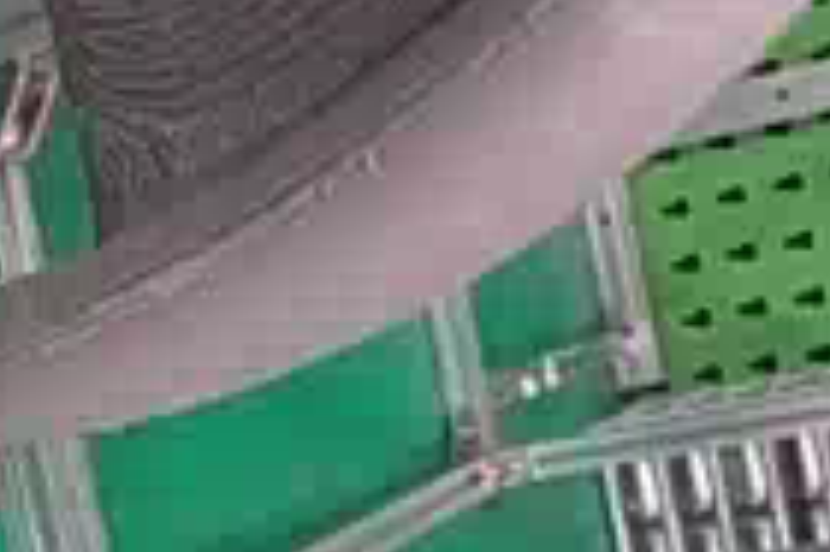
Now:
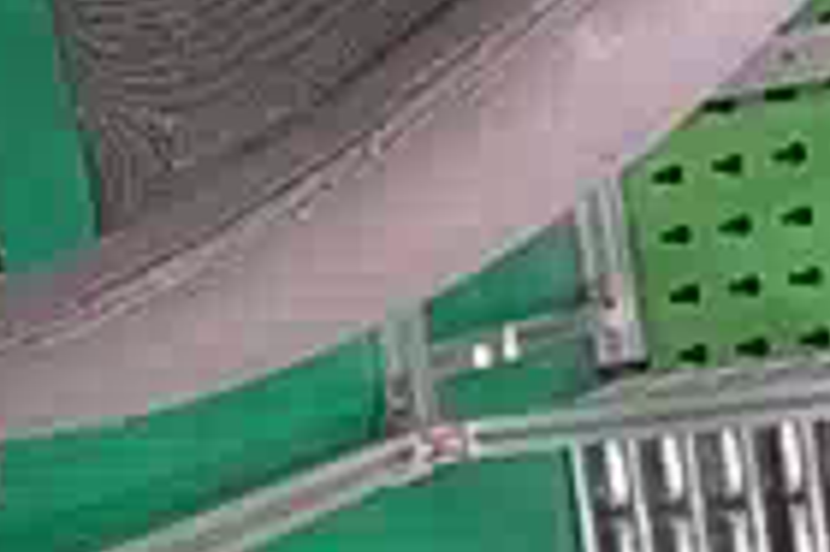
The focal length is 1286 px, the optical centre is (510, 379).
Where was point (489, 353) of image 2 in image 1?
[535, 383]
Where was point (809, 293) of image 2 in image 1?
[813, 312]
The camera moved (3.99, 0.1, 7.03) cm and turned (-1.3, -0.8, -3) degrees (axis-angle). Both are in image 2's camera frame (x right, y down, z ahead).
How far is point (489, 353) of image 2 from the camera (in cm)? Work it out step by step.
Same point in image 1: (535, 383)
Lens distortion: small
With the camera's turn undone = (535, 383) rotated by (1.3, 0.8, 3) degrees = (553, 356)
Shift in x = 553 - 489 = 64 px
Pixels from centre = 553 - 510 = 43 px
Depth = (focal length * move right - pixels from centre * move ahead) / shift = (1286 * 3.99 - 43 * 7.03) / 64 = (5131.14 - 302.29) / 64 = 4828.85 / 64 = 75.5 cm
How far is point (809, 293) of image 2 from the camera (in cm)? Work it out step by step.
Same point in image 1: (813, 312)
Lens distortion: small
With the camera's turn undone = (813, 312) rotated by (1.3, 0.8, 3) degrees = (836, 299)
Shift in x = 836 - 809 = 27 px
Pixels from centre = 836 - 510 = 326 px
Depth = (focal length * move right - pixels from centre * move ahead) / shift = (1286 * 3.99 - 326 * 7.03) / 27 = (5131.14 - 2291.78) / 27 = 2839.36 / 27 = 105.2 cm
